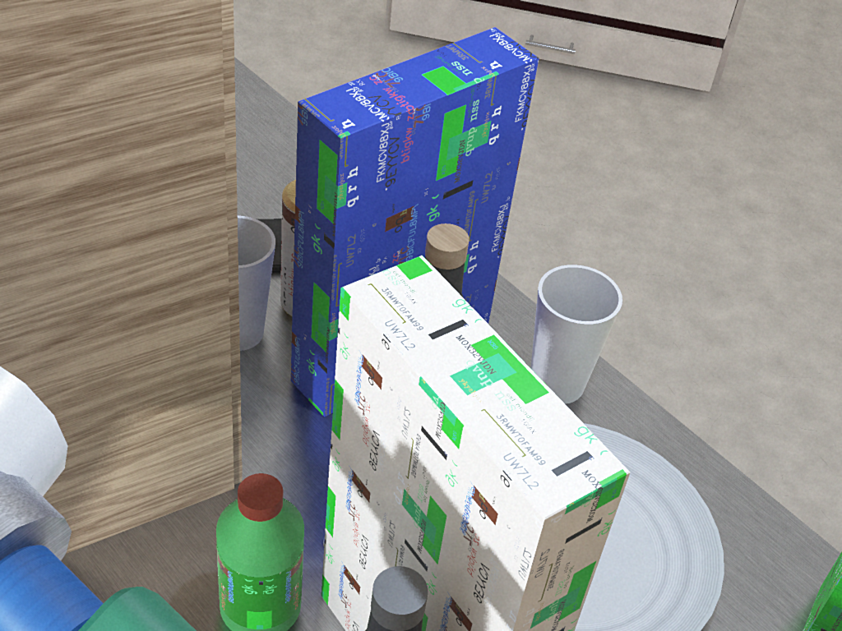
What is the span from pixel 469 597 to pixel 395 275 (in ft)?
0.615

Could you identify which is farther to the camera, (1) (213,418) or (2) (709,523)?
(2) (709,523)

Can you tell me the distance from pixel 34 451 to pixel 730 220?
6.676ft

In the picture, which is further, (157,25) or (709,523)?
(709,523)

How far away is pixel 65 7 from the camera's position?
2.009 feet

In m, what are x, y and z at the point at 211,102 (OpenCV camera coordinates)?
(-0.121, -0.124, 0.700)

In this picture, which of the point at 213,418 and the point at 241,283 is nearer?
the point at 213,418

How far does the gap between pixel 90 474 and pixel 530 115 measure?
1932mm

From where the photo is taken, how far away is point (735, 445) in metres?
2.033

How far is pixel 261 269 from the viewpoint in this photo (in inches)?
39.58

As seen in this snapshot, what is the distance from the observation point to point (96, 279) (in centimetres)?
74.5

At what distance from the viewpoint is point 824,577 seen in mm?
961

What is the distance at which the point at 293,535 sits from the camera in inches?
32.20

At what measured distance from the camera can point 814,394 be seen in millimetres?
2134

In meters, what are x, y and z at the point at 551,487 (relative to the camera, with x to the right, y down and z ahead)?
(0.064, 0.085, 0.593)

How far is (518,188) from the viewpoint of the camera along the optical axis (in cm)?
246.8

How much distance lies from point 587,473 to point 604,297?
17.50 inches
